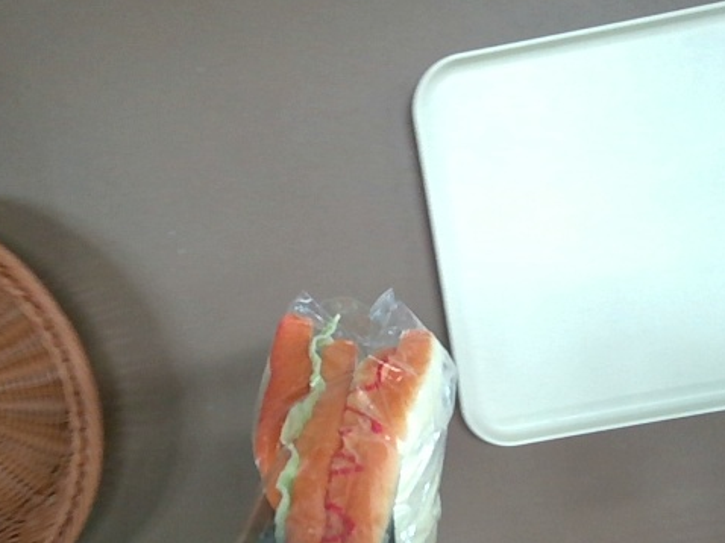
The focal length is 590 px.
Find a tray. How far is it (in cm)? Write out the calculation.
Pixel: (640, 181)
Edges: (629, 22), (695, 413)
Size in the image = √((695 − 629)² + (413 − 22)²) = 397 px
Real size ≈ 26.8 cm
Depth = focal length × real size ÷ size in the image = 590 × 26.8 ÷ 397 = 39.8 cm
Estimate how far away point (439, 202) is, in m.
0.40
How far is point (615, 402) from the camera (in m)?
0.42
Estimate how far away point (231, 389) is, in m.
0.43
